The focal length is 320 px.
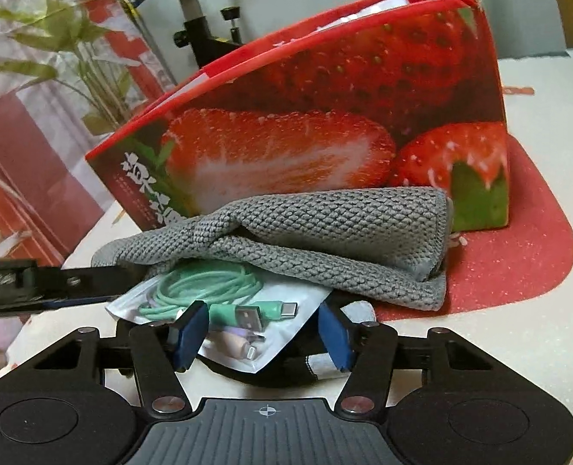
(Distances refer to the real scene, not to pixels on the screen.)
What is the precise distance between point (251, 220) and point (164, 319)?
7.9cm

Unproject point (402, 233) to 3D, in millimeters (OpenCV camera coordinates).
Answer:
(55, 0, 146)

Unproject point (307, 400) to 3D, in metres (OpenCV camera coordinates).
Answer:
(0.005, 0.037, 0.065)

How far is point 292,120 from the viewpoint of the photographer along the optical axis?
15.6 centimetres

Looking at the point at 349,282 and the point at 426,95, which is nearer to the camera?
the point at 426,95

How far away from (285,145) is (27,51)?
0.62 metres

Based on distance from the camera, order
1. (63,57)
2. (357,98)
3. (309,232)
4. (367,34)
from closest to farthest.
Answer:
(367,34) < (357,98) < (309,232) < (63,57)

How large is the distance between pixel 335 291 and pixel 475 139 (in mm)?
106

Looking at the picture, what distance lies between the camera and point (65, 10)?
45.1 cm

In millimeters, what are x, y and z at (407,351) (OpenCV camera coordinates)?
(39, 37, 92)

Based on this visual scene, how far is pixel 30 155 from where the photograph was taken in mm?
416

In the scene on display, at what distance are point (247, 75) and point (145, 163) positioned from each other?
0.372ft

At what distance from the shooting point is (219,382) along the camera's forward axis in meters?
0.17

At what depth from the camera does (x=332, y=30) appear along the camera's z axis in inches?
4.63

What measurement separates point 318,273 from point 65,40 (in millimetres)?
712

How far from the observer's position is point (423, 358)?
8.9 cm

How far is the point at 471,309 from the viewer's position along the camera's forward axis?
0.14 meters

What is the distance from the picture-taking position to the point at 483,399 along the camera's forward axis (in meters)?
0.06

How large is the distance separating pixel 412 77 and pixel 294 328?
126 millimetres

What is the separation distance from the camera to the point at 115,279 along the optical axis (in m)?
0.18

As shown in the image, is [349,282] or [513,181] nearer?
[349,282]

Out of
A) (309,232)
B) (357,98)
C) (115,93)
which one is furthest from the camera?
(115,93)

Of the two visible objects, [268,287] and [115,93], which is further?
[115,93]
